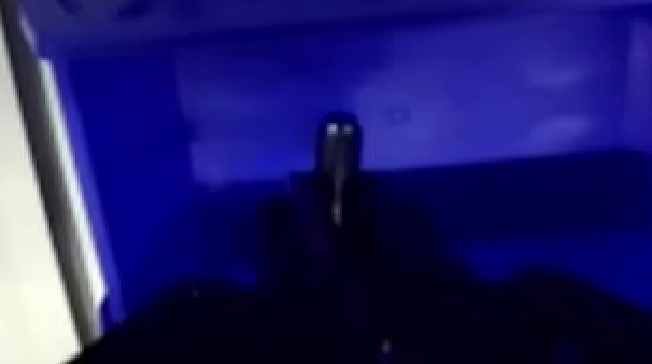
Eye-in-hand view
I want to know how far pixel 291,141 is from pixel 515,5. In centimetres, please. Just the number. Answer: 10.1
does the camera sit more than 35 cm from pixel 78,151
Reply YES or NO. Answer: NO.
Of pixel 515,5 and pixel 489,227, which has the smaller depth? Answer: pixel 515,5
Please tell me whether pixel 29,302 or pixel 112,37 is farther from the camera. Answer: pixel 29,302
